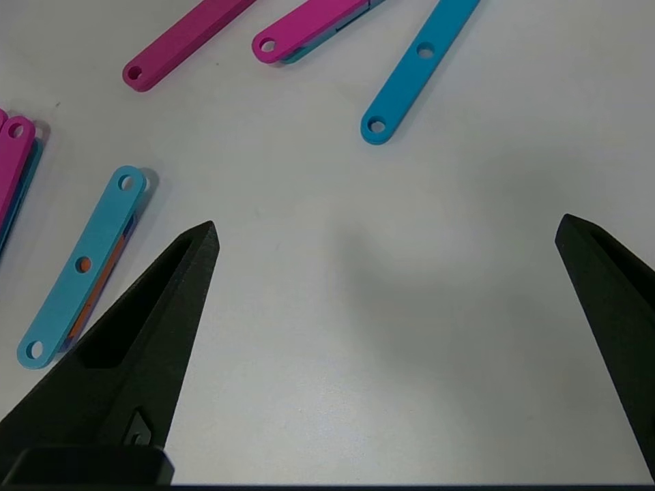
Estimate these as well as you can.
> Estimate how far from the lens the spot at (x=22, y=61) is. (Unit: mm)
~297 mm.
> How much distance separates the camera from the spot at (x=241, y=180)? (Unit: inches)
~9.9 in.
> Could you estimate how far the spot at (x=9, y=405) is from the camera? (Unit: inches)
~9.9 in.
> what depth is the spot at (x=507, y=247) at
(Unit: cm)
~21.8 cm.
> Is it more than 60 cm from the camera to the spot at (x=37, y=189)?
No.
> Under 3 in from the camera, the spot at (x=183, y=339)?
No.
